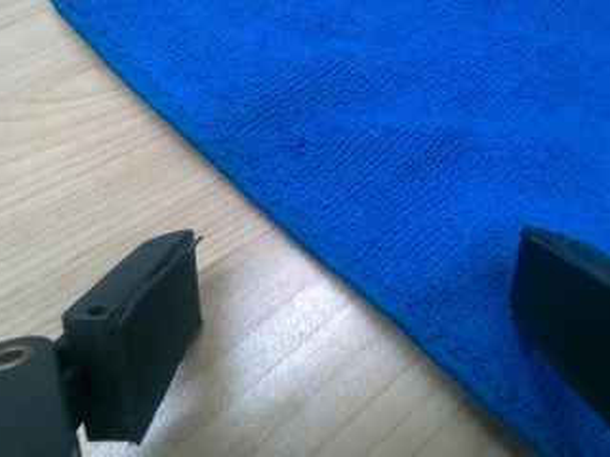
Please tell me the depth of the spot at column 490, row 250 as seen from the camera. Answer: around 0.095 m
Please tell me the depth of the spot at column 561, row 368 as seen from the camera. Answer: around 0.076 m
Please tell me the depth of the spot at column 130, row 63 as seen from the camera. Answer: around 0.138 m
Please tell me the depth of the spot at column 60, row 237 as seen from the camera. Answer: around 0.114 m
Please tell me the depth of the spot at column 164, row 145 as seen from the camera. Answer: around 0.126 m
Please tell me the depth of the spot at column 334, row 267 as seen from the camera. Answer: around 0.108 m
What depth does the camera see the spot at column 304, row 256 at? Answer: around 0.110 m
